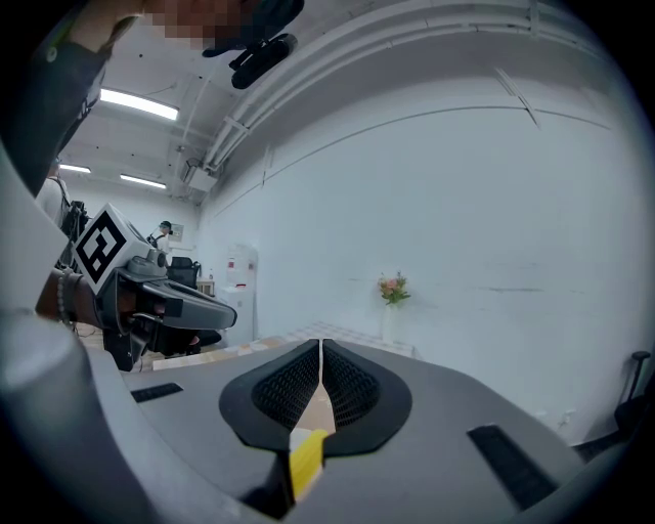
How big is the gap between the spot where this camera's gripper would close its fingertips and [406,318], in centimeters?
76.8

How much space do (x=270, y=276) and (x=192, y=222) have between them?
5094 mm

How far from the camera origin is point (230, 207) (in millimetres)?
2358

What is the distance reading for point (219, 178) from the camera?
2.981 m

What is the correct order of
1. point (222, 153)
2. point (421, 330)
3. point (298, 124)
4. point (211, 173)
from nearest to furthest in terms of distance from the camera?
point (421, 330), point (298, 124), point (222, 153), point (211, 173)

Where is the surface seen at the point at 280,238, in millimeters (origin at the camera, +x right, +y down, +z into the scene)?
(-404, -219, 1391)

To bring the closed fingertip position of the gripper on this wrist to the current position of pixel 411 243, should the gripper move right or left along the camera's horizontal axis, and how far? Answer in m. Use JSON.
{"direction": "right", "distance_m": 0.451}

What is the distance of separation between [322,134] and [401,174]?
92.3cm

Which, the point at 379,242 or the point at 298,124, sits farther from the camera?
the point at 298,124

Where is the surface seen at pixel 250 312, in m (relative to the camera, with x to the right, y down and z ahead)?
(-0.814, 0.547, 1.558)

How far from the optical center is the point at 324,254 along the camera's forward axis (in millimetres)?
1060

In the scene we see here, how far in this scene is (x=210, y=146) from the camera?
79.72 inches

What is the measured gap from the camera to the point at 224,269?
2.270 meters

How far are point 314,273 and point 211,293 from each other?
8.448 ft

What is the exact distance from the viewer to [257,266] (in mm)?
1626

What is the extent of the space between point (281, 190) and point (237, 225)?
3.446ft

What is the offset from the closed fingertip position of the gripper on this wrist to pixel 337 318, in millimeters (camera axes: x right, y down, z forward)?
(87, 307, 852)

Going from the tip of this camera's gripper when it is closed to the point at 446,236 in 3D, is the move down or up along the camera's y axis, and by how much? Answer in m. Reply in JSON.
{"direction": "up", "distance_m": 0.176}

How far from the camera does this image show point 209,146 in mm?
2047

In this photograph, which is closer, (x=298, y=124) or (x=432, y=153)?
(x=432, y=153)

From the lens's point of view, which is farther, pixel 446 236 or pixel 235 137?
pixel 235 137

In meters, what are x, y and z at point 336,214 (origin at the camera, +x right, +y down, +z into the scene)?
(0.078, -0.330, 1.029)

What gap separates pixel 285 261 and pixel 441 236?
3.758ft

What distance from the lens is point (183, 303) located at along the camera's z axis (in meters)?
0.120

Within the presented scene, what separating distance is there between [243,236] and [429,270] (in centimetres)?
205.8

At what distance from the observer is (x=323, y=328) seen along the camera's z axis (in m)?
0.910

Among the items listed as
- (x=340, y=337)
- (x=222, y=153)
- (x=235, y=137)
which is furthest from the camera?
(x=222, y=153)
